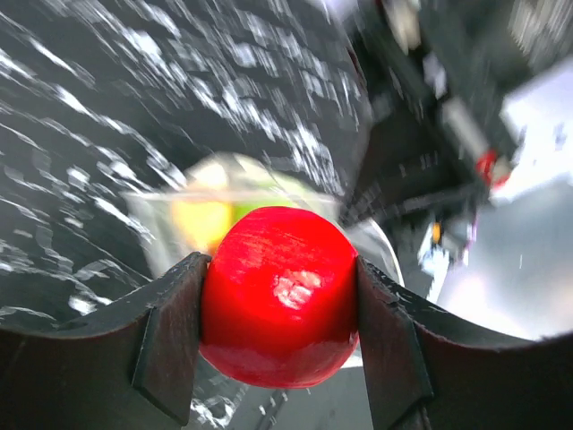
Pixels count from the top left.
- camera depth of pixel (x=194, y=77) (m): 0.48
- more remote of pixel (x=392, y=365) and pixel (x=173, y=155): pixel (x=173, y=155)
- camera distance pixel (x=201, y=84) minus pixel (x=320, y=365) (m): 0.36
- pixel (x=124, y=158) range from camera (m): 0.42
- pixel (x=12, y=324) z-depth (m): 0.34
